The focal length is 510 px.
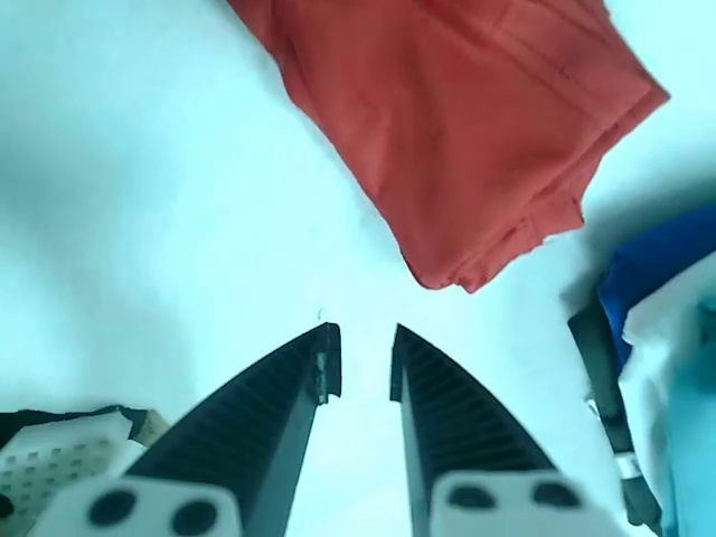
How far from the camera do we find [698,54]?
0.191 meters

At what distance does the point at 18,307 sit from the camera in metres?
0.221

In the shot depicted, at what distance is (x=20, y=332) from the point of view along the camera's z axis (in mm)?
226

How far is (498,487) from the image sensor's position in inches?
3.07

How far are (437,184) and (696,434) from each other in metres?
0.126

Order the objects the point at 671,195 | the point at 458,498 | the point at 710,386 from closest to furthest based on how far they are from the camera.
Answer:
1. the point at 458,498
2. the point at 710,386
3. the point at 671,195

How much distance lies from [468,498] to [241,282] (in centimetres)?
16.0

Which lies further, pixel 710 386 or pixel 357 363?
pixel 357 363

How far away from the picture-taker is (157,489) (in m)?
0.076

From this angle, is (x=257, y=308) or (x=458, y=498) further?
(x=257, y=308)

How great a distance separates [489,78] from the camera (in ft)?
0.535

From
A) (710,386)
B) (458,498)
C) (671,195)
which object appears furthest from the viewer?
(671,195)

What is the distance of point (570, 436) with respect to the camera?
0.256 meters

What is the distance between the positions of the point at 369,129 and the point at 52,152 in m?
0.124

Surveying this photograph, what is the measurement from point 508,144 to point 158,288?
0.502ft

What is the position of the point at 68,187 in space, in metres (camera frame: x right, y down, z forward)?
(-0.113, -0.030, 0.204)

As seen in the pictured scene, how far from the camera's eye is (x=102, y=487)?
7.5cm

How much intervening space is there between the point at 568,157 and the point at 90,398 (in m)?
0.227

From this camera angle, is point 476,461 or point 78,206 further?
point 78,206

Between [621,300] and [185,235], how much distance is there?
0.577 feet

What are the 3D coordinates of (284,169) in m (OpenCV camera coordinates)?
(-0.027, -0.037, 0.203)

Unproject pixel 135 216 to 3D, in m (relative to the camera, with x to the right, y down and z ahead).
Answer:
(-0.088, -0.019, 0.208)

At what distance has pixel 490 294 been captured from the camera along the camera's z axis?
0.226 metres
